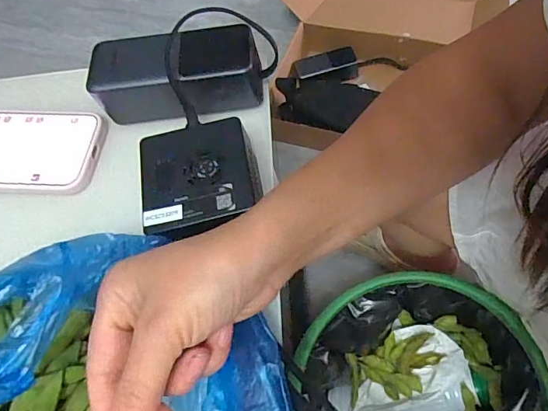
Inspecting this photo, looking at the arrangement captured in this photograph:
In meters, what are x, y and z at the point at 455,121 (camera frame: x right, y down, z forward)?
(0.115, -0.053, 0.258)

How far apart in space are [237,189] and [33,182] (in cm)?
18.1

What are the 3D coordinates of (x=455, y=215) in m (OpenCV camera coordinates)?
(0.139, 0.008, 0.317)

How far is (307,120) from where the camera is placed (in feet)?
2.626

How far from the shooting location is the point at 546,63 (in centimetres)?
23.7

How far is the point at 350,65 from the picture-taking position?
33.32 inches

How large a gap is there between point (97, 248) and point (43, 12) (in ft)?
3.630

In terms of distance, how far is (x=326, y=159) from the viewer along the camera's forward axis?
243 millimetres

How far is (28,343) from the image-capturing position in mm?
221

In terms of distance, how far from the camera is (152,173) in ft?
1.011

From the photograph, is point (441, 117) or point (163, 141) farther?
point (163, 141)

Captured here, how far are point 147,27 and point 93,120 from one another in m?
0.771

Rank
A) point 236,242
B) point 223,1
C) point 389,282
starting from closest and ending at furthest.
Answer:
point 236,242, point 389,282, point 223,1

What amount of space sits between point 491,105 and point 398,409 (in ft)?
1.164

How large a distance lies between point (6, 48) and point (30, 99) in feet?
2.693

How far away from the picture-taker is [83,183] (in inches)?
14.37

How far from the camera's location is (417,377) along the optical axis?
1.580ft

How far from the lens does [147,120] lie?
384 millimetres

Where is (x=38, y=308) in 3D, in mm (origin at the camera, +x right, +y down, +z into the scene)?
(-108, 47, 224)

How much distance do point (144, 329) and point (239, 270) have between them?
48 millimetres

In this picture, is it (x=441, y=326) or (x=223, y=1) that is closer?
(x=441, y=326)

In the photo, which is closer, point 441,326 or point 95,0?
point 441,326

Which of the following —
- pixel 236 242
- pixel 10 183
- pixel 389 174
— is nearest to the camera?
pixel 236 242
